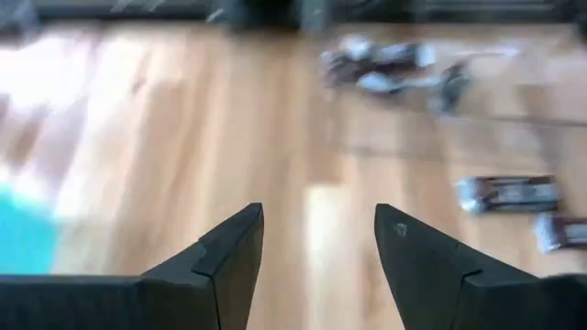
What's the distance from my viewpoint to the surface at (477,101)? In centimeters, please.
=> 30.1 cm
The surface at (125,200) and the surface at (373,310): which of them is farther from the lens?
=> The surface at (125,200)
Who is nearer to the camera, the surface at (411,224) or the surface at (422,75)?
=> The surface at (411,224)
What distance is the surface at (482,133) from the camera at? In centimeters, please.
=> 28.6 cm
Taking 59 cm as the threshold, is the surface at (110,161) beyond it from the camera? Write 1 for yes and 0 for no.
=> 0
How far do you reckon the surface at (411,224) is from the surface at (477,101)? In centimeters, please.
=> 27.7 cm
